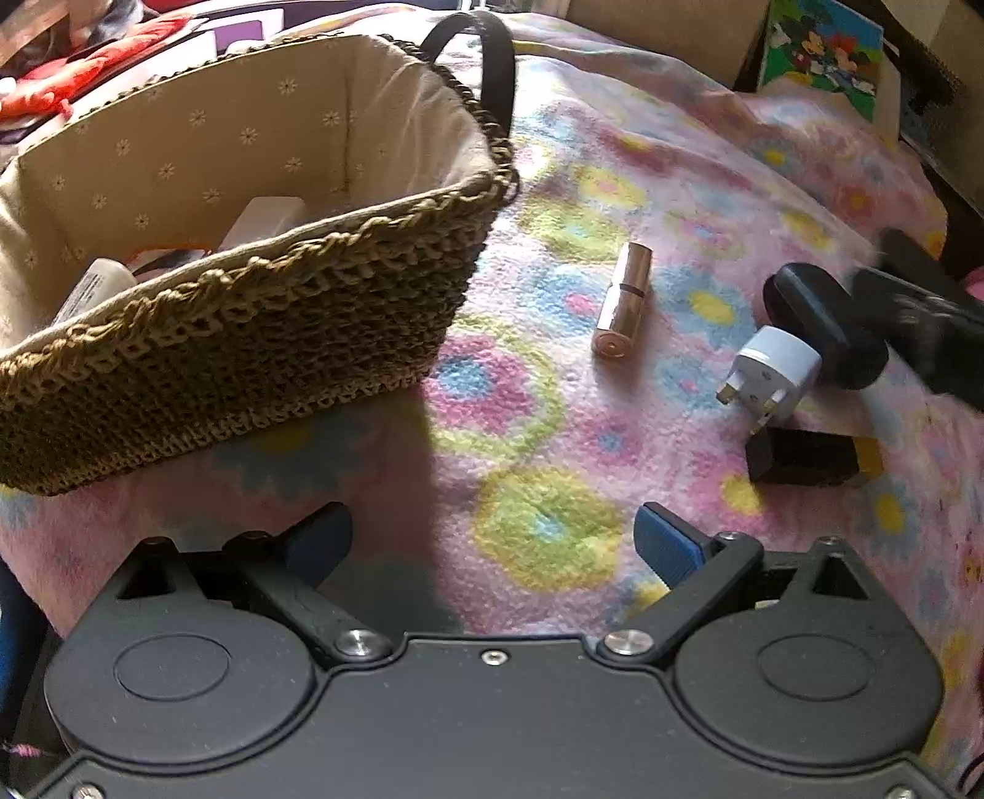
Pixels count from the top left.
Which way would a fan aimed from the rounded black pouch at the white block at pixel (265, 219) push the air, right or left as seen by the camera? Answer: Left
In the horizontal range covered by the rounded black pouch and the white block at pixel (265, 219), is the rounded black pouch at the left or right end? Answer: Right
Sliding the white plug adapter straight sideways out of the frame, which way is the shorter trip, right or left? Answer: Right
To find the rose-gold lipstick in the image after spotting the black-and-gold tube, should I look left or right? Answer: Left
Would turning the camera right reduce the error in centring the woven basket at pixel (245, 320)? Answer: No
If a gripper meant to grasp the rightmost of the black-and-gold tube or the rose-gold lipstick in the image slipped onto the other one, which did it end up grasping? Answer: The rose-gold lipstick
